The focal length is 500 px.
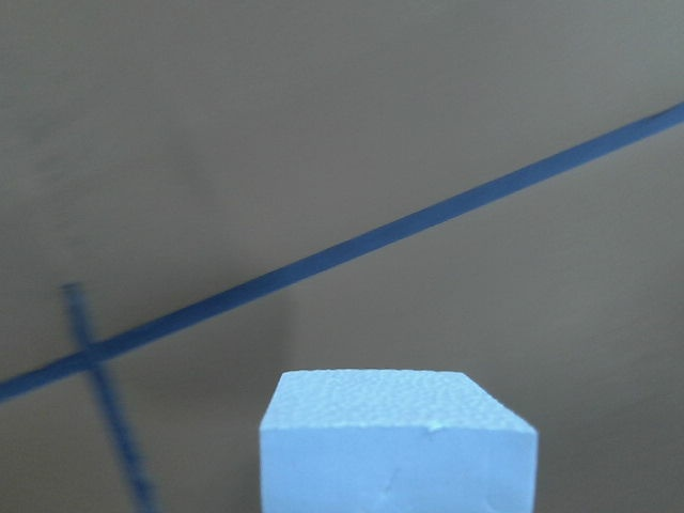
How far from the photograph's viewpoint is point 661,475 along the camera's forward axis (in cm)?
25.6

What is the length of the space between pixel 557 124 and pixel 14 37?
267 millimetres

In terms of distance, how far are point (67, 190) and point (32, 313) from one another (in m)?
0.061

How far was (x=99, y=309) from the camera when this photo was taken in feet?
0.785

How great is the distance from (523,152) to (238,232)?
0.146m

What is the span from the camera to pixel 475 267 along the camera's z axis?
248mm

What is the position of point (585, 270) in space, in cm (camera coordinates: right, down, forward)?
(12.3, 0.6, 25.1)

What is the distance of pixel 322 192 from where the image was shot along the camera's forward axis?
0.799 ft

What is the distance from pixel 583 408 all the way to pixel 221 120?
0.232m

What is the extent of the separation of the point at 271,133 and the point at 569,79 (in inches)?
5.92

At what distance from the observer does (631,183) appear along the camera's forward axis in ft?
0.822

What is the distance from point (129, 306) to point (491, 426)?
17.4cm

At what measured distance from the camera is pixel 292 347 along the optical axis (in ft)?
0.801

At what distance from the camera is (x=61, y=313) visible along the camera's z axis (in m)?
0.238

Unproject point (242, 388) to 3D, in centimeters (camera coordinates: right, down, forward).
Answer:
(-4.9, 6.4, 24.3)

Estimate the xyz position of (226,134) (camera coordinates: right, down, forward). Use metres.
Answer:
(-0.056, -0.060, 0.241)

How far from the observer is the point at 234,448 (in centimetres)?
24.4

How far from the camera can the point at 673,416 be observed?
25.5cm
